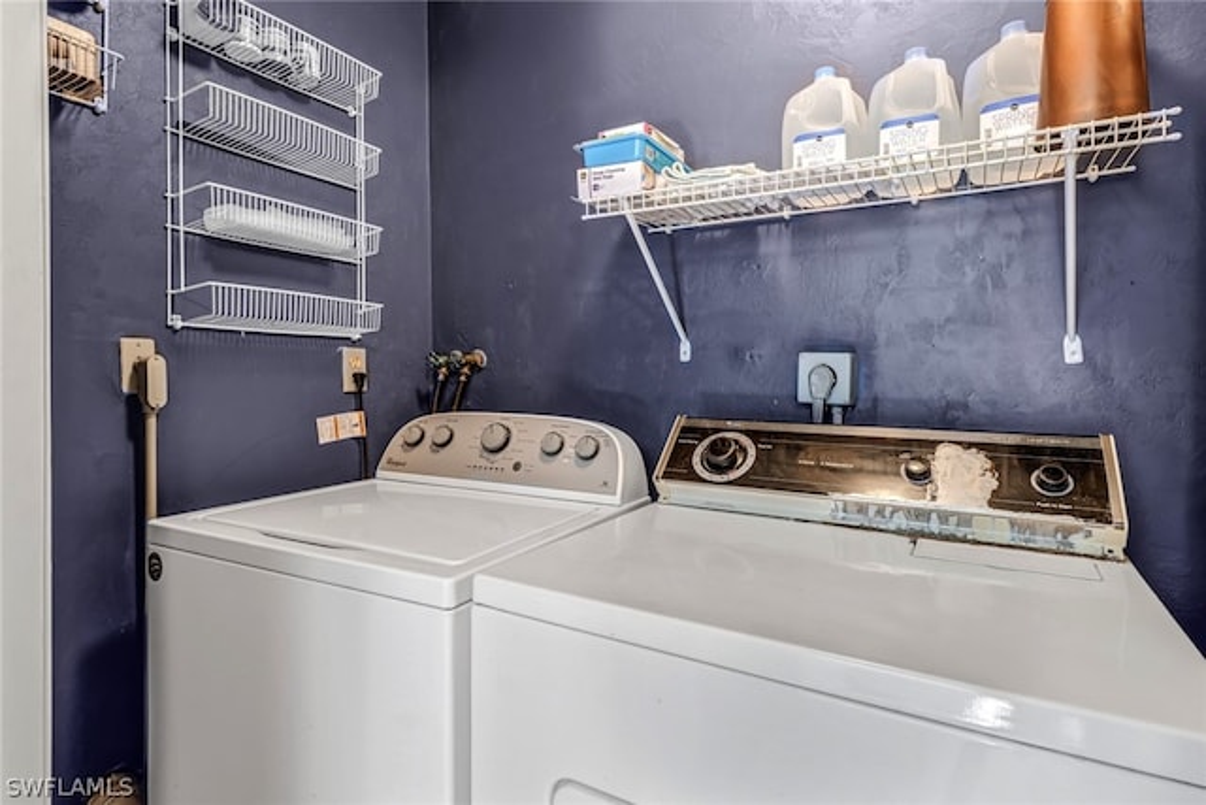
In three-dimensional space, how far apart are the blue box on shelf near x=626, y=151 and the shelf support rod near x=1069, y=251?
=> roughly 66.3 centimetres
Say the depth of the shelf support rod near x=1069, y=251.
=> roughly 108.1 centimetres
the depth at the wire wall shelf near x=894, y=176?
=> roughly 109.6 centimetres
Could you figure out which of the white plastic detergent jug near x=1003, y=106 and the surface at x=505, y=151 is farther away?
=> the surface at x=505, y=151
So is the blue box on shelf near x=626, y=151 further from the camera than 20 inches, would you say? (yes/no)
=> yes
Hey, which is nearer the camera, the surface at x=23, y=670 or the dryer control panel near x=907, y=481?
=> the surface at x=23, y=670
